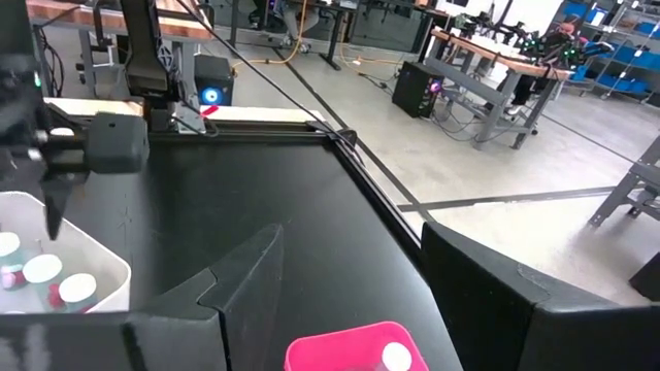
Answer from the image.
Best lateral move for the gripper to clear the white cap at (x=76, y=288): right.
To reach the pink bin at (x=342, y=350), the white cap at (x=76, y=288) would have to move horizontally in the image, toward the right.
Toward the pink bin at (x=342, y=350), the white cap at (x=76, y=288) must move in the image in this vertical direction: down.
